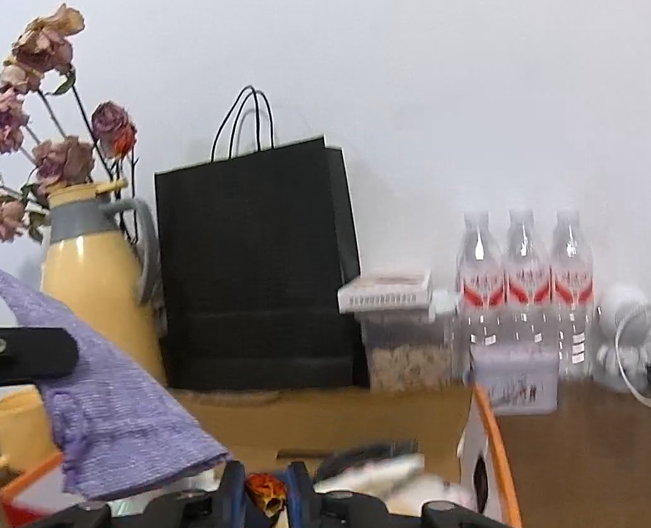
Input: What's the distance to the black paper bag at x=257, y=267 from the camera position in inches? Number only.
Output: 22.6
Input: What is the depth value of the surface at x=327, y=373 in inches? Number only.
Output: 21.7
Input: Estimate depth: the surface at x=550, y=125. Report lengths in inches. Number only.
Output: 22.6
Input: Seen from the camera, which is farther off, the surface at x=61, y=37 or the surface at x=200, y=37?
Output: surface at x=200, y=37
